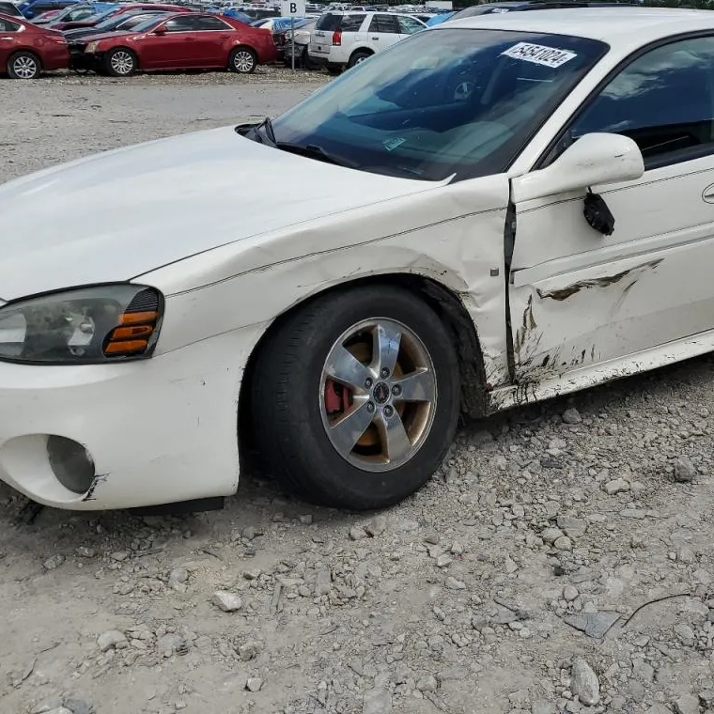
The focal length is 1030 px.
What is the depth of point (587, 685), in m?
2.537
